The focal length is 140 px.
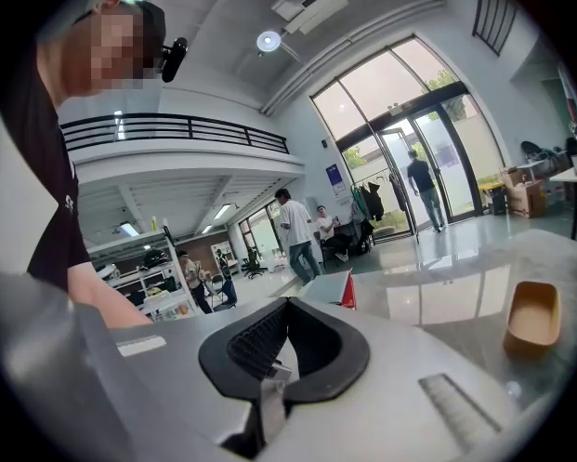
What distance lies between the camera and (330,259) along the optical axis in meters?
3.279

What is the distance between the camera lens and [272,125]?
3747 mm

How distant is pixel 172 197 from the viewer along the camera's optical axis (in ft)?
8.800

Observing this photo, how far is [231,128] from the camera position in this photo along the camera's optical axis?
2631 millimetres

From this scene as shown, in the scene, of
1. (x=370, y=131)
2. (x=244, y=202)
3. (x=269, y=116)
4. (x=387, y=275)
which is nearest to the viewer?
(x=387, y=275)

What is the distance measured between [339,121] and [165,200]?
472.6cm

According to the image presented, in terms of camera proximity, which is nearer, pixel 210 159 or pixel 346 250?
pixel 210 159

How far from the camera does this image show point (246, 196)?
461.1cm

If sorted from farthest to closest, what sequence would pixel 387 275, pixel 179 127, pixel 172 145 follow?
pixel 179 127, pixel 172 145, pixel 387 275

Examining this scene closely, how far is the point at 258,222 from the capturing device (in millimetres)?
5588

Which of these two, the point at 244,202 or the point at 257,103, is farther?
the point at 244,202

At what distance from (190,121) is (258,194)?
315.0cm

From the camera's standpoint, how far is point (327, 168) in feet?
10.761

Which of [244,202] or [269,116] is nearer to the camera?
[269,116]

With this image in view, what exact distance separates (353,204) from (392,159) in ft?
4.513

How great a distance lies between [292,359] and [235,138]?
11.583 feet

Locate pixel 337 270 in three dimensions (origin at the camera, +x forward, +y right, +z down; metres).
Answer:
(2.579, 0.949, 0.755)

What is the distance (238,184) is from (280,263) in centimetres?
305.5

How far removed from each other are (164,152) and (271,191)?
3.307 m

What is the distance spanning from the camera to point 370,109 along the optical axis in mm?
2405

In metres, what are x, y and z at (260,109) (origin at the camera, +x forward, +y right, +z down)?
(3.533, -0.873, -3.825)

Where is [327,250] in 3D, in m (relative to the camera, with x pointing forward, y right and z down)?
(3.186, 0.908, 0.455)

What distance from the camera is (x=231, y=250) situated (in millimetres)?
5517
